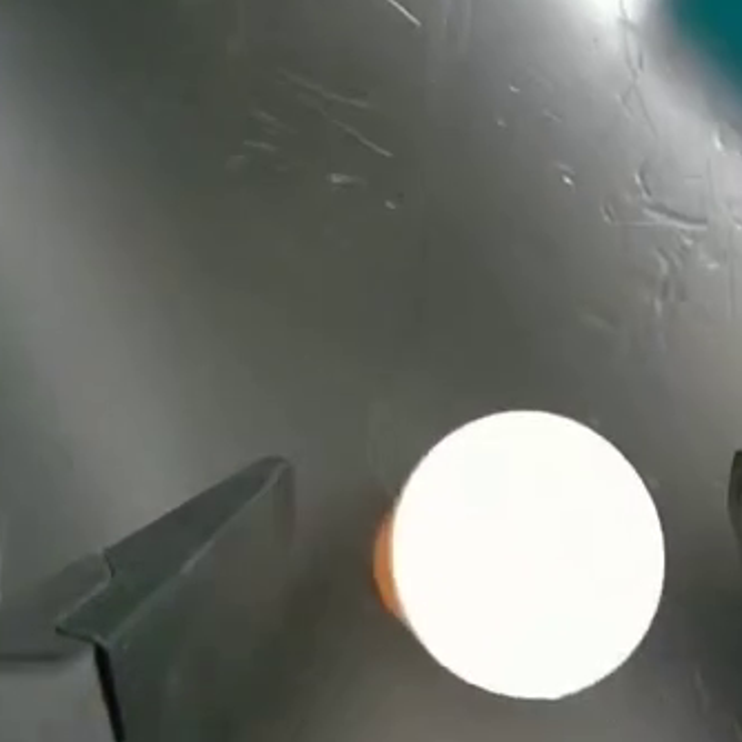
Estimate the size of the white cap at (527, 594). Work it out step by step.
Actual span ≈ 4.7 cm
Edges: (527, 412), (527, 696)
Span in the image = 696 - 412 = 284 px
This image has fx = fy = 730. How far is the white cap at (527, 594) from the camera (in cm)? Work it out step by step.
Distance = focal length * actual span / span in the image = 730 * 4.7 / 284 = 12.1 cm
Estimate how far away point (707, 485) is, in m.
0.195
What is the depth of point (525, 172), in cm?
21.1
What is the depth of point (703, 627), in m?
0.184
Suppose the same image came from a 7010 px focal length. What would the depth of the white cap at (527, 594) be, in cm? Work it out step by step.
Distance = focal length * actual span / span in the image = 7010 * 4.7 / 284 = 116.0 cm
